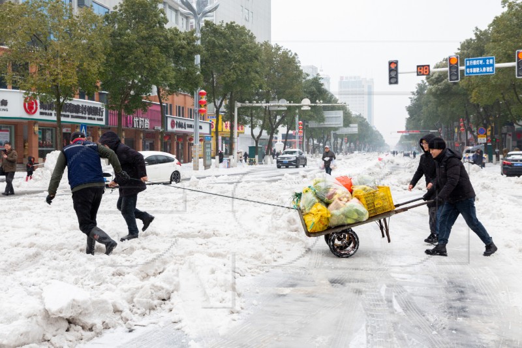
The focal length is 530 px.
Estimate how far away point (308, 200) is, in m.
7.79
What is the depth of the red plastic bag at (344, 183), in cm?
833.6
